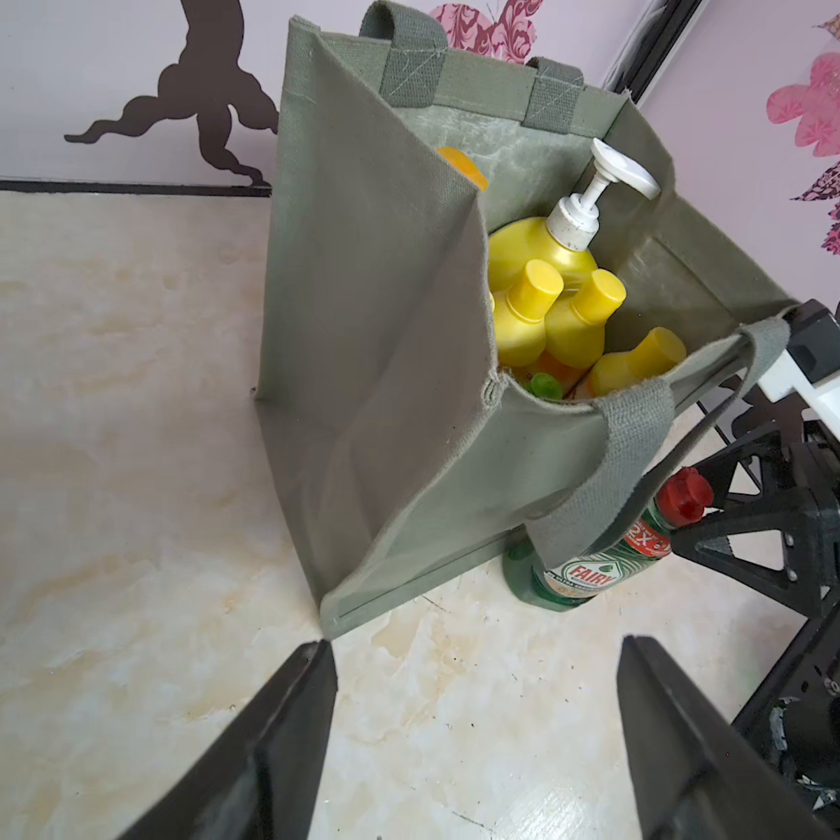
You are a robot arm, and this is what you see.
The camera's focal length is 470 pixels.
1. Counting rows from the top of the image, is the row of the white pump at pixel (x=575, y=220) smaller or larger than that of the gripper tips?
smaller
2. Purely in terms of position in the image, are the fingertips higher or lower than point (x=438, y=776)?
higher
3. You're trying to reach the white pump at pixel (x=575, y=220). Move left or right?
right
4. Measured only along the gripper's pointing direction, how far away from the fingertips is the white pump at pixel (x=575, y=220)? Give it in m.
roughly 0.293 meters
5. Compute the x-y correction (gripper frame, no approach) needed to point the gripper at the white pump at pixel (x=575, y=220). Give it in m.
right 0.073 meters / up 0.045 meters
